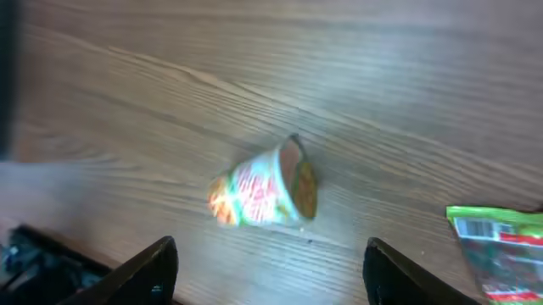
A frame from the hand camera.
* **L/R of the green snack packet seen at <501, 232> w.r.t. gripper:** right
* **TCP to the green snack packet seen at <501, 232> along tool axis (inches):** 6
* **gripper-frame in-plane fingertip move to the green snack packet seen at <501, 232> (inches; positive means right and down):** 9, 5
